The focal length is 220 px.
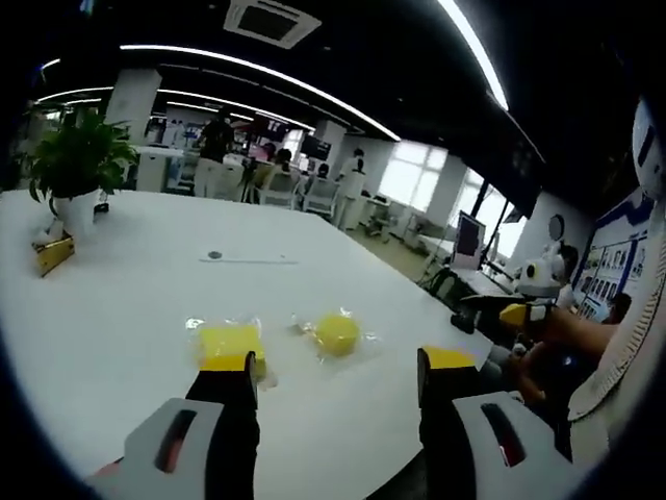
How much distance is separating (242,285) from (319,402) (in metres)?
0.30

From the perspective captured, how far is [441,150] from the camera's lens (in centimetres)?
463.3

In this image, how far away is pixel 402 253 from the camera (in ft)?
14.53

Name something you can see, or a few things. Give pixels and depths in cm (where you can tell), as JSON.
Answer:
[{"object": "potted plant", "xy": [73, 168]}, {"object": "square block", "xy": [228, 345], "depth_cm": 25.4}, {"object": "round block", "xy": [336, 333], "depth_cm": 36.8}, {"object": "white table", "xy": [125, 311]}, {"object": "small disc", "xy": [214, 254], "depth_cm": 52.0}]

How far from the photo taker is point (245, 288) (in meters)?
0.45

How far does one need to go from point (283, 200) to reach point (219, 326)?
8.503 feet

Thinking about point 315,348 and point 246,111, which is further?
point 246,111

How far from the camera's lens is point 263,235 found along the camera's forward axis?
0.75 metres

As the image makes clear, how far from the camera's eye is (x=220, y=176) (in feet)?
8.23

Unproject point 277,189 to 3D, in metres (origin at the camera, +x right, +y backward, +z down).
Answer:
(-0.742, -2.595, -0.756)

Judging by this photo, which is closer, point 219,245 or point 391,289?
point 219,245

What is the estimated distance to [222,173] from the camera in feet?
8.25

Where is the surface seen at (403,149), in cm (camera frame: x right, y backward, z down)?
(179.9, -539.2, -274.3)

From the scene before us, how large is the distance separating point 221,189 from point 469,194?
15.823ft

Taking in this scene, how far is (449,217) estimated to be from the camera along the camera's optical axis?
14.882ft

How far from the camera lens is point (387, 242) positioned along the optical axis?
4.83 meters

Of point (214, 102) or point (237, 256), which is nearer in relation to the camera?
point (237, 256)

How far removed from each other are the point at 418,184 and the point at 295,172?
3.62 m
